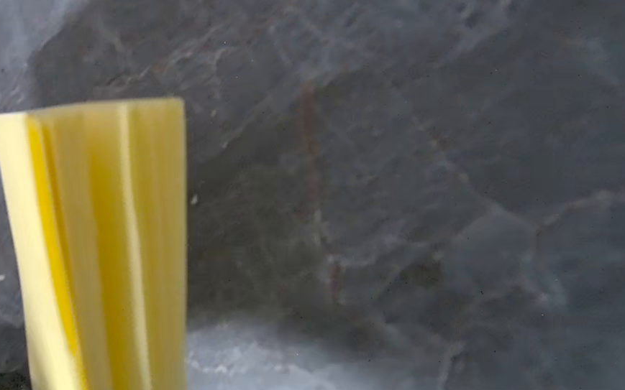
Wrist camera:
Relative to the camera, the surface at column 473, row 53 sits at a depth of 0.097m.
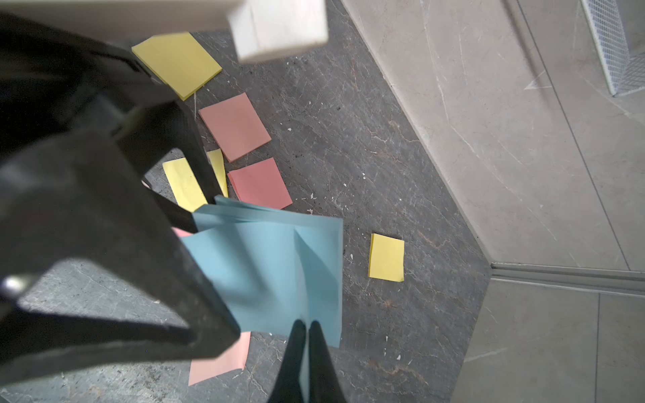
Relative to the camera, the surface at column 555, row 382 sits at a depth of 0.462m.
